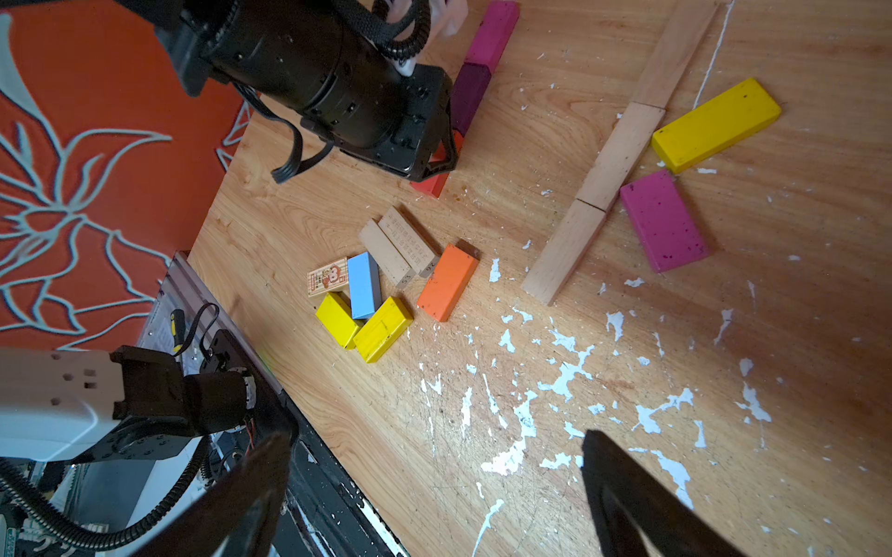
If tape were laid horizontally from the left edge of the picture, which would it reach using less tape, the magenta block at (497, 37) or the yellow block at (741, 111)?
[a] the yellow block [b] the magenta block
[b]
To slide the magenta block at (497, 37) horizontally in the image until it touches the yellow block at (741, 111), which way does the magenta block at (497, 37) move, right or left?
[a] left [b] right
[b]
